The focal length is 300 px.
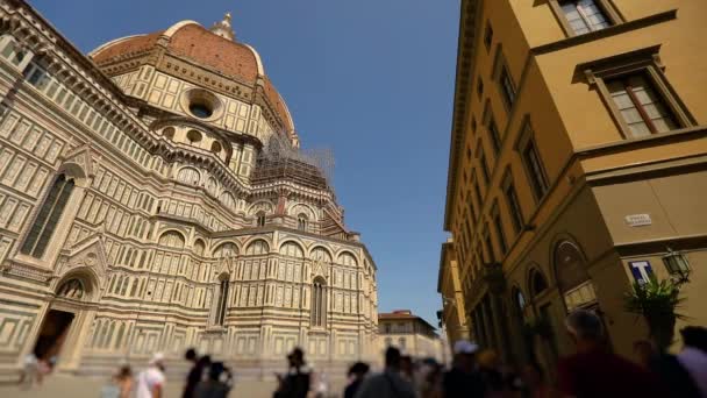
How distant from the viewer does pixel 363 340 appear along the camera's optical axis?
24328mm

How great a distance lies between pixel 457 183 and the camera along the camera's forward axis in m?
24.2

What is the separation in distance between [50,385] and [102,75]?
2345 centimetres

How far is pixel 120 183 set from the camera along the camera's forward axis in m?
21.8

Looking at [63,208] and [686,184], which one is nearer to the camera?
[686,184]

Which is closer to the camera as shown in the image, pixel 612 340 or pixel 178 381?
pixel 612 340

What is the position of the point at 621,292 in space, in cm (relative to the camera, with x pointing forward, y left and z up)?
(641, -567, -198)

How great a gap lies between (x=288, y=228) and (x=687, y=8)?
23855 mm

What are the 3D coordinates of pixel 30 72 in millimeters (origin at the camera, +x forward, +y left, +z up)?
(17312, 18450, 7214)

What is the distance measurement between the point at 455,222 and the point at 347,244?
33.3 feet

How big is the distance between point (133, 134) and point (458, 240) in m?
28.0

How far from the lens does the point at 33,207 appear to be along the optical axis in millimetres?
16391

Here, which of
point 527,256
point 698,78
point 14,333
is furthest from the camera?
point 14,333

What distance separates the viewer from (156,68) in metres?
33.8

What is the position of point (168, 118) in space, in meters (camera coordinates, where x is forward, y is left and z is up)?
(29.66, 18.17, 7.92)

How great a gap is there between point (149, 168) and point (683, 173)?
2971 cm

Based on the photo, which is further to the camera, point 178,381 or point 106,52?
point 106,52

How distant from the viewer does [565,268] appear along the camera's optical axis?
880 centimetres

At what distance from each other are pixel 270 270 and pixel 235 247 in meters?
4.18

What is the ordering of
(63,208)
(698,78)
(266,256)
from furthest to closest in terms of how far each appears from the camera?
(266,256), (63,208), (698,78)

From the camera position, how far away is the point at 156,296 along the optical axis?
21281mm

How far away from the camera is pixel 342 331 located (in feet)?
78.8

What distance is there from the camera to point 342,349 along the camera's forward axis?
23203 millimetres
